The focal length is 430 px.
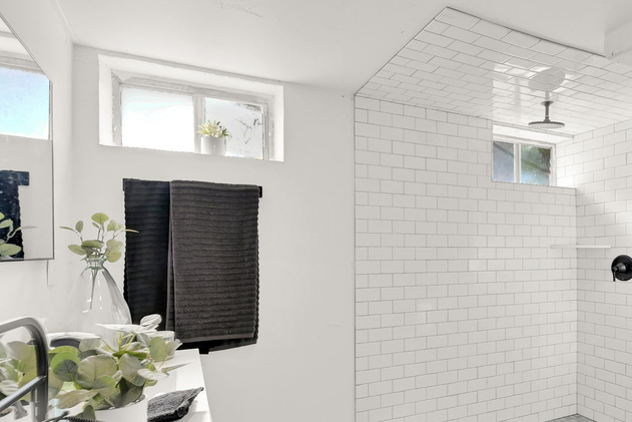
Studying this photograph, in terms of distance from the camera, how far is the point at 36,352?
92cm

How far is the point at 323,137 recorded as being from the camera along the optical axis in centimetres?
262

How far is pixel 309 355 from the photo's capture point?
2.46 m

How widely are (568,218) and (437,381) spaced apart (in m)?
1.73

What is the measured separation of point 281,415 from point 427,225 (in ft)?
4.88

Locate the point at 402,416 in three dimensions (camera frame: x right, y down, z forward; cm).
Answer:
(56, 133, 258)

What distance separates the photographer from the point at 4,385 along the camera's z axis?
2.75ft

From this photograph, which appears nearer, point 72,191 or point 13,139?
point 13,139

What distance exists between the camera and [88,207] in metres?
2.22

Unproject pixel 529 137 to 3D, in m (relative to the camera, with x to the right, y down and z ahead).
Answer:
(1.74, -0.58, 3.35)

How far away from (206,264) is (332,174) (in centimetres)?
88

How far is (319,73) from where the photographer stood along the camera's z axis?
96.3 inches

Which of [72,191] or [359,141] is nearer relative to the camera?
[72,191]

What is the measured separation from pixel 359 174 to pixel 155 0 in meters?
1.32

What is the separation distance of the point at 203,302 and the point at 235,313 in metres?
0.17

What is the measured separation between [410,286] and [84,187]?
1862 mm

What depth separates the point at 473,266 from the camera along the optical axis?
9.49ft

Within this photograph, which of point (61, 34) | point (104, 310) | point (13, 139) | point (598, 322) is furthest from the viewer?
point (598, 322)

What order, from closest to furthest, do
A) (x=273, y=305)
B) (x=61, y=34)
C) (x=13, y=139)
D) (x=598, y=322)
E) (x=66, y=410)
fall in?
(x=66, y=410), (x=13, y=139), (x=61, y=34), (x=273, y=305), (x=598, y=322)

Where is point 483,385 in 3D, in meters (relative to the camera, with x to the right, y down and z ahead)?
(1.20, 1.24, 2.80)

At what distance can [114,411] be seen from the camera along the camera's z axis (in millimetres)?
994

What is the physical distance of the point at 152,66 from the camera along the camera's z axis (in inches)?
94.5

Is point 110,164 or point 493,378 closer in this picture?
point 110,164
